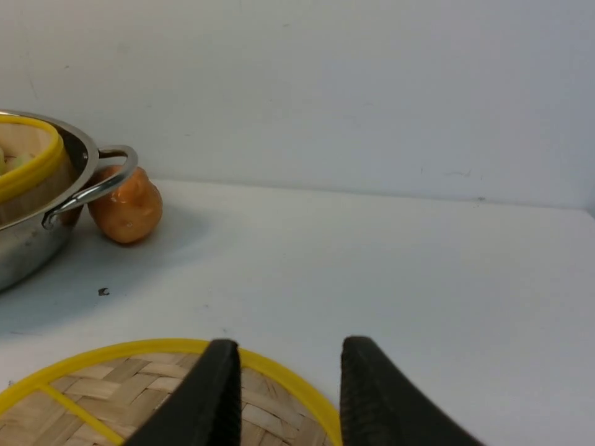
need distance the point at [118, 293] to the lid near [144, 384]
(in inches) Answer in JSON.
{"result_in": 5}
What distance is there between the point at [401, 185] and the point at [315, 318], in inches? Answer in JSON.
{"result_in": 9}
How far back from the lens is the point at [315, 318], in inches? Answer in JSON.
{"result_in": 16}
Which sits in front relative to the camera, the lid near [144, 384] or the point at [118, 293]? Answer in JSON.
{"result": "lid near [144, 384]"}
